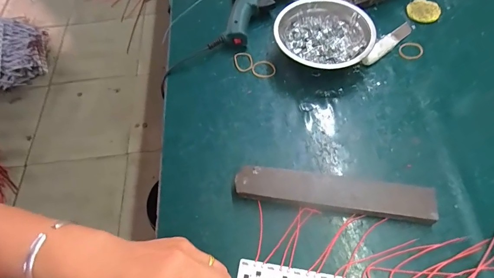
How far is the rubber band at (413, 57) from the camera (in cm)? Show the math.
Edge pixels: (398, 51), (423, 51)
Physical size across the view: about 3.5 cm
Apparent size = 423 - 398 = 25 px
Focal length: about 320 px
Distance from the camera = focal length * physical size / apparent size = 320 * 3.5 / 25 = 44.8 cm
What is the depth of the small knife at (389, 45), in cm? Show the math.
Edge pixels: (361, 63), (410, 25)
Physical size across the view: about 8.5 cm
Apparent size = sqrt((410 - 361)^2 + (63 - 25)^2) = 62 px
Distance from the camera = focal length * physical size / apparent size = 320 * 8.5 / 62 = 43.9 cm
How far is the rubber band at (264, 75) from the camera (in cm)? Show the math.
Edge pixels: (251, 69), (275, 69)
Physical size across the view: about 3.3 cm
Apparent size = 275 - 251 = 24 px
Distance from the camera = focal length * physical size / apparent size = 320 * 3.3 / 24 = 44.0 cm
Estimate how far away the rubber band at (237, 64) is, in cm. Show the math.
Edge pixels: (243, 52), (243, 72)
Physical size across the view: about 2.8 cm
Apparent size = 72 - 52 = 20 px
Distance from the camera = focal length * physical size / apparent size = 320 * 2.8 / 20 = 44.8 cm
